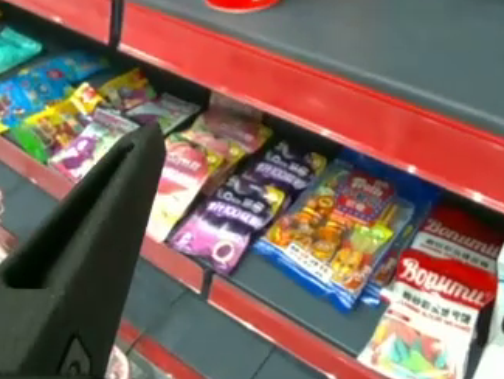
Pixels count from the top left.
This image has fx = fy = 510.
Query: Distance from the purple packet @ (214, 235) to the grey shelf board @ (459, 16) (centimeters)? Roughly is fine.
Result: About 49 cm, straight-line.
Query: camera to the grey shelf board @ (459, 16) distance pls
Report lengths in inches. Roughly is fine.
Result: That's 15 in.
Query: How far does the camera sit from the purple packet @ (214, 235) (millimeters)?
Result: About 741 mm.
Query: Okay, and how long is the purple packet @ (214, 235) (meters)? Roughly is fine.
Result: Around 0.15 m, longest side.
